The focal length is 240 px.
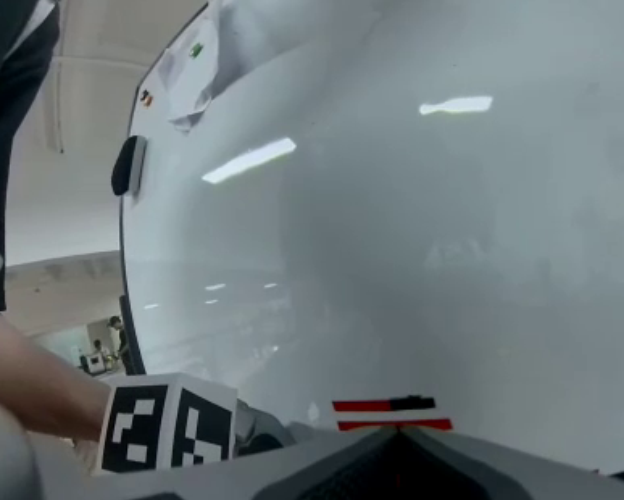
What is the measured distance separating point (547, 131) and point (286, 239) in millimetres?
224

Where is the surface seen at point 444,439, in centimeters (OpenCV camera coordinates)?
(4.6, 7.2, 6.5)

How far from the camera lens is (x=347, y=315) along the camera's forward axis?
189 millimetres

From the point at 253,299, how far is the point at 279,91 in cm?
21.9

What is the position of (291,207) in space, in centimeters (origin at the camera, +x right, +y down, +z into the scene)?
(-1.9, -3.8, 23.2)

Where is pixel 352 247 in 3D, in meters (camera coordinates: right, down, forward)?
(0.031, -0.002, 0.191)

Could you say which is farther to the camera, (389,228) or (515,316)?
(389,228)

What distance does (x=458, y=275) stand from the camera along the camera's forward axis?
141 mm

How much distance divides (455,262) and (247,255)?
0.20 metres

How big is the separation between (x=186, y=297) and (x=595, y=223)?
1.437 ft

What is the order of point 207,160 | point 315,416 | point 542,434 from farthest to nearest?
point 207,160 → point 315,416 → point 542,434

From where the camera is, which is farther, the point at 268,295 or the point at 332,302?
the point at 268,295

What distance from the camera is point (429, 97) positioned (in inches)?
6.50

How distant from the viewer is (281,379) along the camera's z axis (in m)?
0.23

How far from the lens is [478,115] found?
14.2cm

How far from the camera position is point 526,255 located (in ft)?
0.38

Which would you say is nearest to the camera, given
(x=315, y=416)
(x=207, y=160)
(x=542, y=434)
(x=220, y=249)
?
(x=542, y=434)

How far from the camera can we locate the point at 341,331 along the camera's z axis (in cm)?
19.1

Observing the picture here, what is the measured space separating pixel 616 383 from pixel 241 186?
378 millimetres

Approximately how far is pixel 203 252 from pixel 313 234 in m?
0.17

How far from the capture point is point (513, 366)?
110mm

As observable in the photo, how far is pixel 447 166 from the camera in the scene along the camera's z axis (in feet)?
0.50

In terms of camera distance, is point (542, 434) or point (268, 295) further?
point (268, 295)
